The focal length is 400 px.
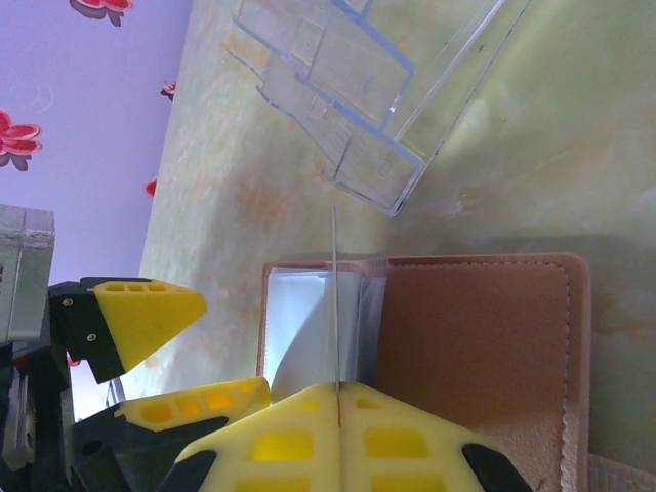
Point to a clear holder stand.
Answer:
(354, 92)

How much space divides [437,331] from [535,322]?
29 millimetres

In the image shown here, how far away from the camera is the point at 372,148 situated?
0.167 meters

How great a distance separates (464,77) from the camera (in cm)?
13.1

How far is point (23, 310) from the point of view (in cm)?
14.0

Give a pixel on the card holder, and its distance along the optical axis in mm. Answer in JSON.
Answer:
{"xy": [473, 342], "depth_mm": 106}

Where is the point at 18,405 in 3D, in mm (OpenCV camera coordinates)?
(-115, 59, 146)

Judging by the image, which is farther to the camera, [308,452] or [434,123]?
[434,123]

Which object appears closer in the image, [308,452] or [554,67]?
[308,452]

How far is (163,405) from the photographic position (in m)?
0.148

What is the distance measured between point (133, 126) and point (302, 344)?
0.652 metres

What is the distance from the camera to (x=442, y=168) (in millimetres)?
132

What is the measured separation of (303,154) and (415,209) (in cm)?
9.7

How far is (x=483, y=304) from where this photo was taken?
106mm

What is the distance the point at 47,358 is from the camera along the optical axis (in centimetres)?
17.0

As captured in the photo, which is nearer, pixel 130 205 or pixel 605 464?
pixel 605 464

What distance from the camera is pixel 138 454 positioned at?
127mm

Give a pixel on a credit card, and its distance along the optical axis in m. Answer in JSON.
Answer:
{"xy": [334, 298], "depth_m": 0.138}

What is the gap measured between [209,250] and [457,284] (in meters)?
0.255

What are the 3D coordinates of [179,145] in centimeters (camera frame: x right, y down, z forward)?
(-19.7, -13.2, 51.8)
